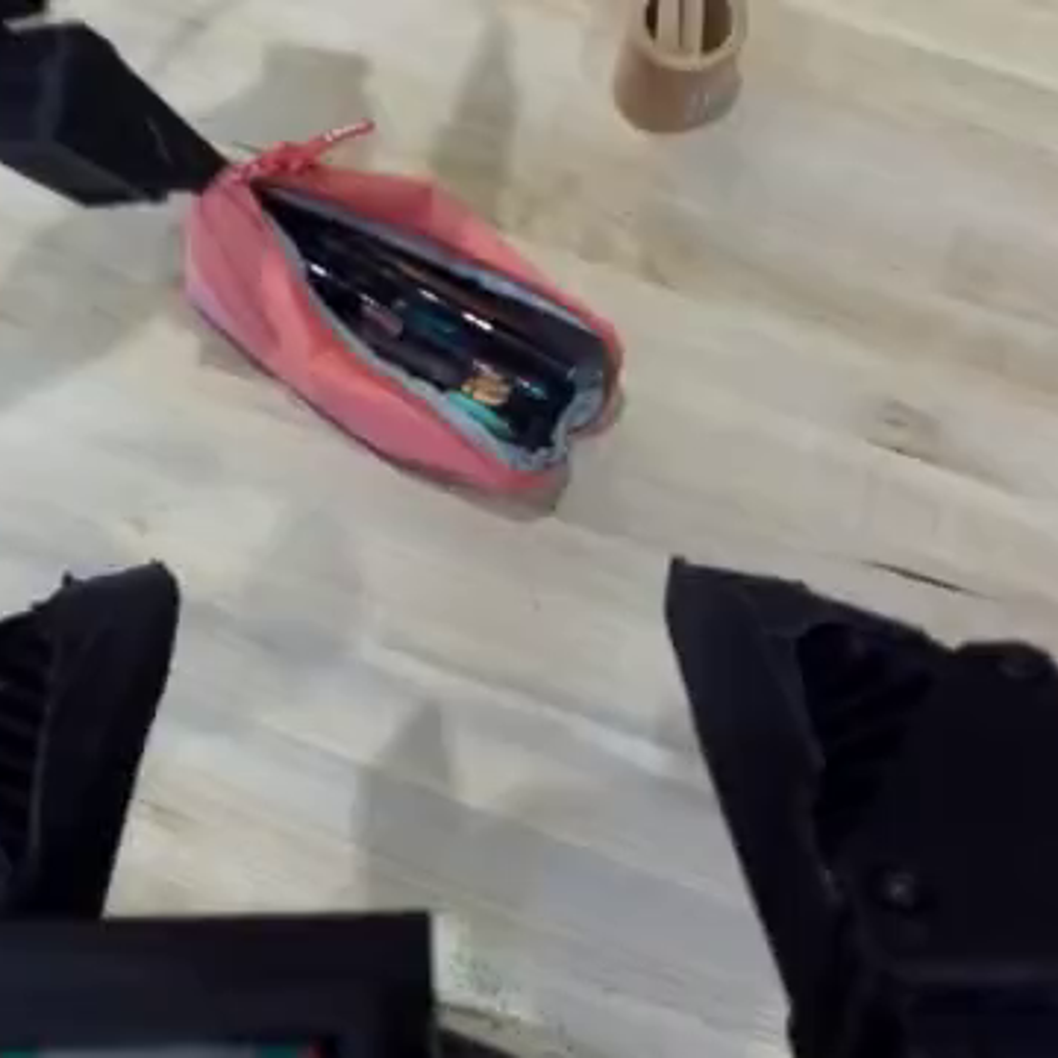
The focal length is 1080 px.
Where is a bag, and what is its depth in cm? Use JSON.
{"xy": [365, 289], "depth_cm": 51.6}
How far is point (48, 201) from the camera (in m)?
0.579
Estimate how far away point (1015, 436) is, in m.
0.542
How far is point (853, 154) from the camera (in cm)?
57.6
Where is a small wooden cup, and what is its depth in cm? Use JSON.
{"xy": [680, 74], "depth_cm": 53.2}
